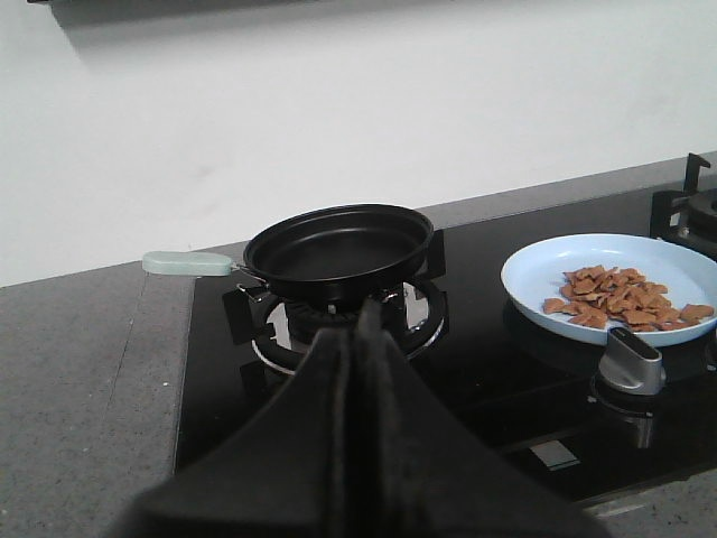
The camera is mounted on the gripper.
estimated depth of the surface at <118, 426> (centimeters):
42.4
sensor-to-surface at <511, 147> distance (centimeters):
79.0
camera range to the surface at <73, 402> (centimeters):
46.0
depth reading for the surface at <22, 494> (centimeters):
37.0
